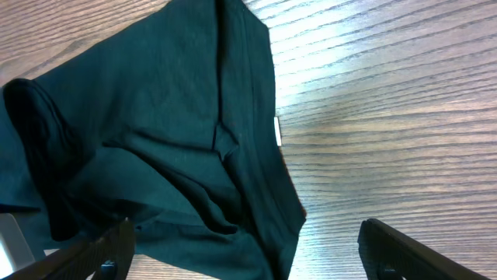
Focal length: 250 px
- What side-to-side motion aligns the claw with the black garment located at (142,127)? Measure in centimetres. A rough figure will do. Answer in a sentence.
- I need to move sideways to line up with the black garment located at (142,127), and the move is 10 centimetres to the left.
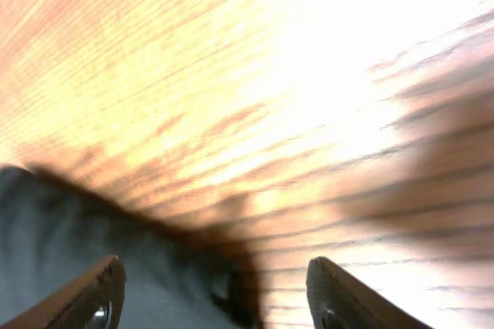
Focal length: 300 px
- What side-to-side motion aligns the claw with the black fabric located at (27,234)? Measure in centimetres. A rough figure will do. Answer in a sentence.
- I need to move sideways to line up with the black fabric located at (27,234), and the move is 12 centimetres to the left.
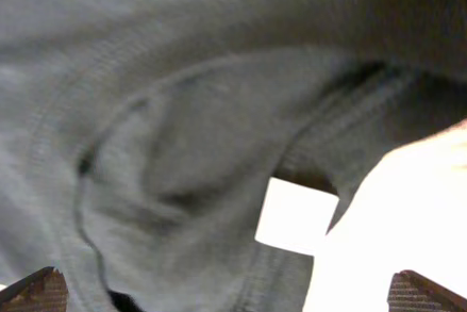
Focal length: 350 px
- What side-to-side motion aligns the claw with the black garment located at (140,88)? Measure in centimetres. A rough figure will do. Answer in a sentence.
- I need to move sideways to line up with the black garment located at (140,88), and the move is 4 centimetres to the left.
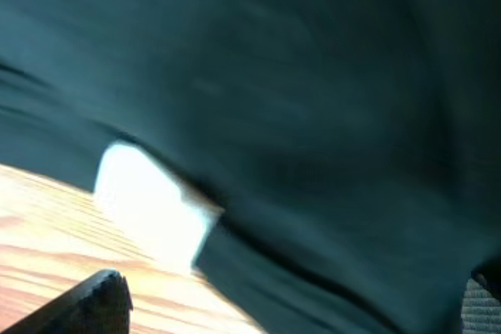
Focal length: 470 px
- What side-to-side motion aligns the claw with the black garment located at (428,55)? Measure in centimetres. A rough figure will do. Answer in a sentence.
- I need to move sideways to line up with the black garment located at (428,55), and the move is 3 centimetres to the right.
